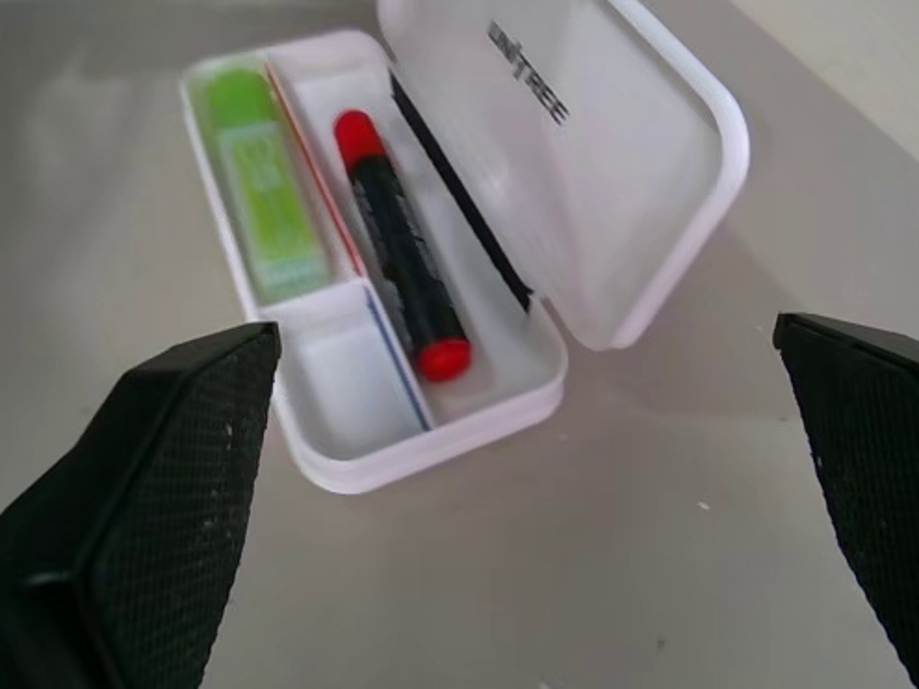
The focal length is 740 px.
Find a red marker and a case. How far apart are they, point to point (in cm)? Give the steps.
Red marker: at (398, 238), depth: about 24.5 cm
Case: at (440, 416), depth: about 22.3 cm
Gap in the image plane: about 5.7 cm
Depth gap = 24.5 - 22.3 = 2.2 cm
Distance = sqrt(gap in the image plane^2 + depth gap^2) = sqrt(5.7^2 + 2.2^2) = 6.1 cm
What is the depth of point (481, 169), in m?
0.268
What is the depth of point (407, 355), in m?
0.232
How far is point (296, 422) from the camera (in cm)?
20.4
